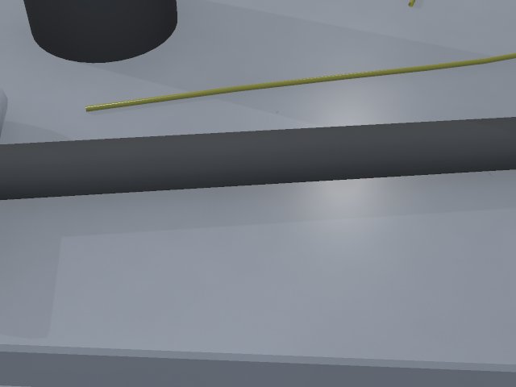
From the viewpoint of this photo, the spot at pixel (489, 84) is 39.2 centimeters away.
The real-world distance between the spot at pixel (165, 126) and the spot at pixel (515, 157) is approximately 17.1 centimeters.
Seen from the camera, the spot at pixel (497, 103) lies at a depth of 38.0 centimeters.
